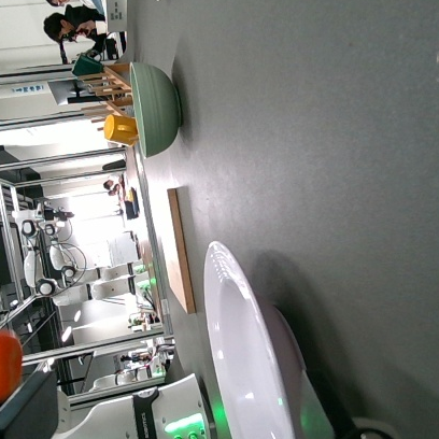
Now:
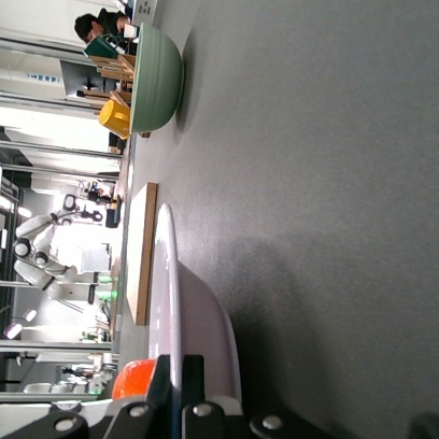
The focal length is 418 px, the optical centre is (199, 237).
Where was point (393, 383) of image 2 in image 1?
[373, 353]
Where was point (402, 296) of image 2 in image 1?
[368, 305]
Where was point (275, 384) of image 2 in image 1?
[311, 357]
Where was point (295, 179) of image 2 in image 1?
[293, 218]
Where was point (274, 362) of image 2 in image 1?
[307, 342]
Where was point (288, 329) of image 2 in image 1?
[311, 321]
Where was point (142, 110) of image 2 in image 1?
[151, 139]
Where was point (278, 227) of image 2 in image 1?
[289, 250]
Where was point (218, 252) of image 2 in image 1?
[249, 260]
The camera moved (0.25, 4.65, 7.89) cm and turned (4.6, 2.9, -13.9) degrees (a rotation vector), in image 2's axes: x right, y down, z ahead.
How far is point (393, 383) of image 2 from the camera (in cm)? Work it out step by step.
Match in image 1: (373, 353)
Lens distortion: small
Without the rotation = (373, 353) rotated by (-4.6, -2.9, 13.9) degrees = (316, 424)
Parallax in x = 316 - 393 = -77 px
Pixels from centre = 316 - 199 = 117 px
Depth = (focal length * move right - pixels from centre * move ahead) / parallax = (418 * 0.25 - 117 * 7.89) / (-77) = (104.5 - 923.13) / (-77) = -818.63 / (-77) = 10.6 cm
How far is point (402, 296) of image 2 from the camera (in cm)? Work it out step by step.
Match in image 1: (368, 305)
Lens distortion: small
Without the rotation = (368, 305) rotated by (-4.6, -2.9, 13.9) degrees = (322, 375)
Parallax in x = 322 - 402 = -80 px
Pixels from centre = 322 - 199 = 123 px
Depth = (focal length * move right - pixels from centre * move ahead) / parallax = (418 * 0.25 - 123 * 7.89) / (-80) = (104.5 - 970.47) / (-80) = -865.97 / (-80) = 10.8 cm
